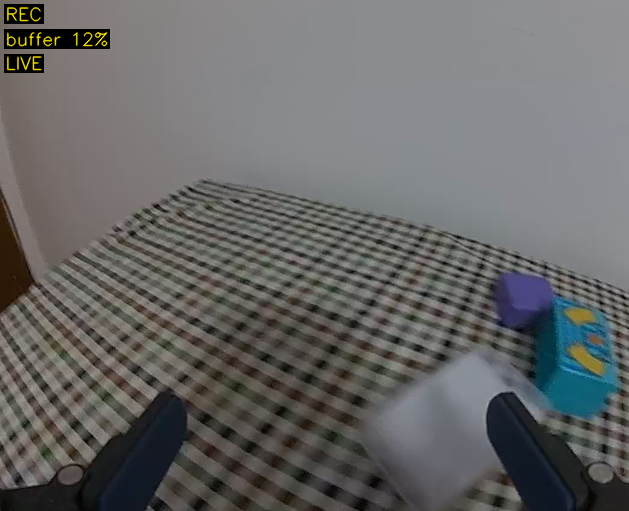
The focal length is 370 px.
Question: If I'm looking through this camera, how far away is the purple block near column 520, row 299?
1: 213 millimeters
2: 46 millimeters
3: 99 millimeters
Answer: 1

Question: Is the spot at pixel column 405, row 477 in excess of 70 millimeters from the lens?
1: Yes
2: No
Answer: 1

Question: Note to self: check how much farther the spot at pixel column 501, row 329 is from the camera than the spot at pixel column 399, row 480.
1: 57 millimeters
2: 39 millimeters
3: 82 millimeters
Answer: 3

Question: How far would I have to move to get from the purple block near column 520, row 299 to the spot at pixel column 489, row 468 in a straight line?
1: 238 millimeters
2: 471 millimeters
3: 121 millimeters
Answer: 3

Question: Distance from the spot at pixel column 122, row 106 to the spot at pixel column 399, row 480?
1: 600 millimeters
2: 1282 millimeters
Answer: 1

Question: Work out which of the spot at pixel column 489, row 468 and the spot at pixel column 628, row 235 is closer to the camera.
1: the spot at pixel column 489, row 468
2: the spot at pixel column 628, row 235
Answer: 1

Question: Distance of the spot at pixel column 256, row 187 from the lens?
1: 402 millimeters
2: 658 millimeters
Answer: 1

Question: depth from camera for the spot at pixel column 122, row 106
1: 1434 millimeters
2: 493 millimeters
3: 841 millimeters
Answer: 2

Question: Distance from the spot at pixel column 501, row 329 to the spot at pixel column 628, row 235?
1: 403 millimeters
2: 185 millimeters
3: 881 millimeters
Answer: 2

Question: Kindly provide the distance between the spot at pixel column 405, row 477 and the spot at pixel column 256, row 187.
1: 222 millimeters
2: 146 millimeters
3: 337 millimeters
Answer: 3

